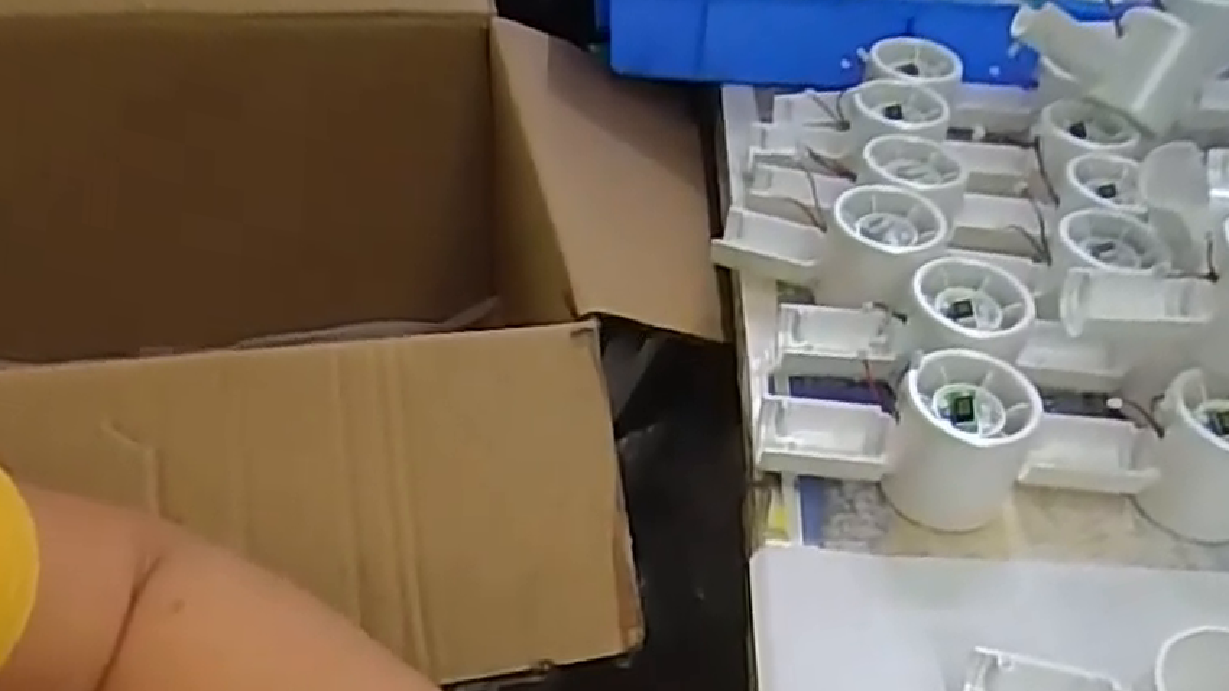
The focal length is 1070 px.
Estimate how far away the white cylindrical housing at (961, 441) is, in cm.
46.6
